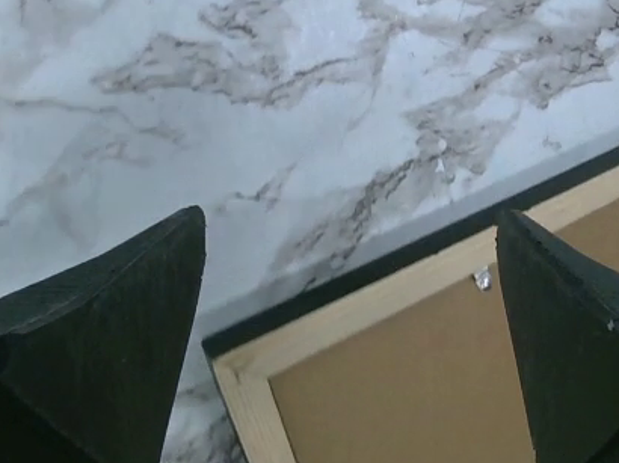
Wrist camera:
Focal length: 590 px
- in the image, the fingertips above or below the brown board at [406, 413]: above
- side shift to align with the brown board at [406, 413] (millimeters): 19 right
